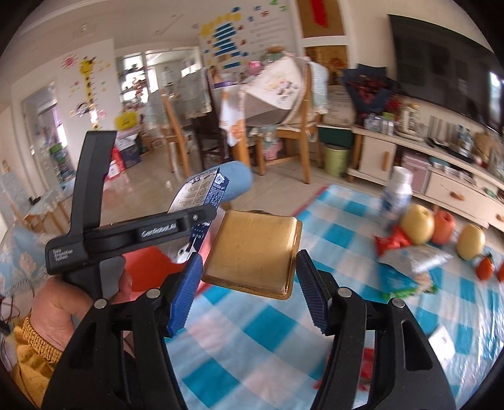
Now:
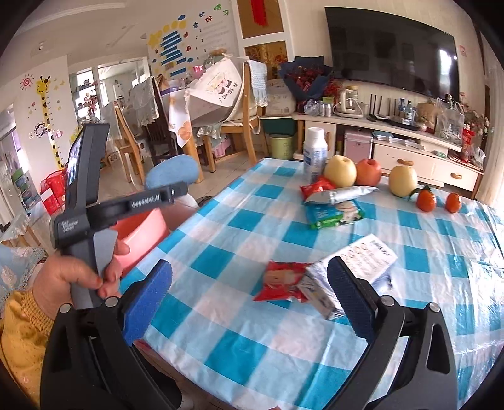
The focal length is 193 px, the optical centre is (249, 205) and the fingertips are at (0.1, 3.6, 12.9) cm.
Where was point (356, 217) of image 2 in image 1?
[427, 290]
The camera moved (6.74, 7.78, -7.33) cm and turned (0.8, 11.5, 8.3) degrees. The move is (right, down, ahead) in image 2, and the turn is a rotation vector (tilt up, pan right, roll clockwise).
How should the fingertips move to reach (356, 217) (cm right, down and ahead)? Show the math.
Same point in image 1: (427, 290)
Lens distortion: too large to triangulate
Depth ~ 31.3 cm
Right of the camera ~ 19.5 cm
Down from the camera ~ 2.1 cm
From the fingertips = (right, down, depth) - fingertips = (19.5, 2.1, 31.3) - (0.1, 3.6, 12.9) = (19.4, -1.5, 18.4) cm
Would closing now pinch that exact spot? no
